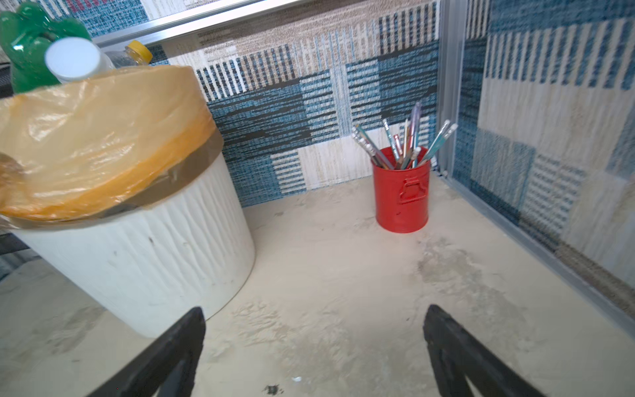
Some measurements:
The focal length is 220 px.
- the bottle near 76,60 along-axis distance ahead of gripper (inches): 5.9
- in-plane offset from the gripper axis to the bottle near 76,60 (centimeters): left 19.2 / up 9.9
